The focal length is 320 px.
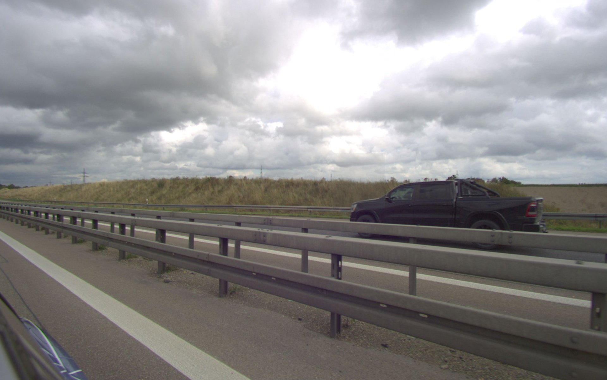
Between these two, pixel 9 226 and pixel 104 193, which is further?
pixel 104 193

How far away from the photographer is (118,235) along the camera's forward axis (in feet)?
40.4

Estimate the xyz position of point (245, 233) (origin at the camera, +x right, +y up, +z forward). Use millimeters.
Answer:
(-2207, -1787, 13103)

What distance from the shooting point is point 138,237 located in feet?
38.2

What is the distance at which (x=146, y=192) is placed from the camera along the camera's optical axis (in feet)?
215

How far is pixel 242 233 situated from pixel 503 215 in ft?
29.9

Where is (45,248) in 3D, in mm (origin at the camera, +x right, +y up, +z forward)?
(-7391, -1683, 9199)

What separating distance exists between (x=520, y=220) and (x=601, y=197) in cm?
162

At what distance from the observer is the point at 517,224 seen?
26.4ft

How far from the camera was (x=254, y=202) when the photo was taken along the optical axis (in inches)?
1716

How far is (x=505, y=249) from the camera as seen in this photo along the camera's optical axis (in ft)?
7.53

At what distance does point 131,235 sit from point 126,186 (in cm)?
7474

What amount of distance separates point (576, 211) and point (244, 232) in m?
10.6

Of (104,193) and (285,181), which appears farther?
(104,193)

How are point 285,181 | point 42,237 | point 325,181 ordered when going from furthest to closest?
point 285,181 → point 325,181 → point 42,237

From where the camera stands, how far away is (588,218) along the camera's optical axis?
23.4 feet

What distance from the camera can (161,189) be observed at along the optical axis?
205ft

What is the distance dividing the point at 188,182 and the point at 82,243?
5296 centimetres

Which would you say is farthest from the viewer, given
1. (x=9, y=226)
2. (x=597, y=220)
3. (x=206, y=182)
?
(x=206, y=182)

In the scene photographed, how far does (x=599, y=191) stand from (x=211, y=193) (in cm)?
4919

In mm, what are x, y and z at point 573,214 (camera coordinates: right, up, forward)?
(6387, -575, 7339)

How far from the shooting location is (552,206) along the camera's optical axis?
770cm

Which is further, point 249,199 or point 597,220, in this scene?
point 249,199
